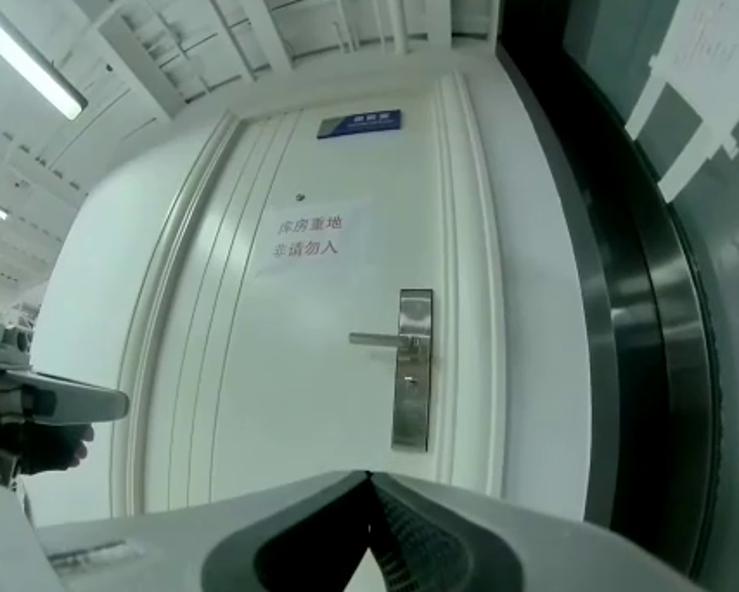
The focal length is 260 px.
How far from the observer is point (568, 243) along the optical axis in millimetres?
509

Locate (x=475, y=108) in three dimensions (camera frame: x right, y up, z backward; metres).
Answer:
(0.339, 0.626, -0.747)

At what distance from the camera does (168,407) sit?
0.597m

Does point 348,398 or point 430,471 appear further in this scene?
point 348,398

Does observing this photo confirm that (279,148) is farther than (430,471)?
Yes

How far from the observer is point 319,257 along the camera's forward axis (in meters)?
0.663

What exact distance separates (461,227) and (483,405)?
1.246 feet

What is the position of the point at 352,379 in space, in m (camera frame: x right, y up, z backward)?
(-0.037, -0.175, -0.524)

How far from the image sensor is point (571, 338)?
0.431 meters

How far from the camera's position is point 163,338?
2.271 feet

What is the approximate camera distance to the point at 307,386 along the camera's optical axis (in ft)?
1.767

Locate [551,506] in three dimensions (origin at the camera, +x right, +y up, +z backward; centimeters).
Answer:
(33.2, -36.5, -31.7)

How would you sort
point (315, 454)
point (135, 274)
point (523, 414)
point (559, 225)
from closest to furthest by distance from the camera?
point (523, 414), point (315, 454), point (559, 225), point (135, 274)

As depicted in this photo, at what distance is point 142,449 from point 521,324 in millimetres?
1069

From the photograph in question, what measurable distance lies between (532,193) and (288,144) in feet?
2.717

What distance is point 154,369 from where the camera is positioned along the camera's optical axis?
2.146 ft

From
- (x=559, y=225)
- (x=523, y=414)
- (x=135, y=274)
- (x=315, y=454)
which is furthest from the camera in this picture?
(x=135, y=274)

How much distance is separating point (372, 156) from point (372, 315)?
0.516 metres

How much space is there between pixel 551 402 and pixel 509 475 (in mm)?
153

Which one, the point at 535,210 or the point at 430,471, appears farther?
the point at 535,210

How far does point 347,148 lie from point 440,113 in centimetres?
32.5

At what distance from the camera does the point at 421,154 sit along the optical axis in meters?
0.736

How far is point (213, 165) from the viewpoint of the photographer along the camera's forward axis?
3.036 feet
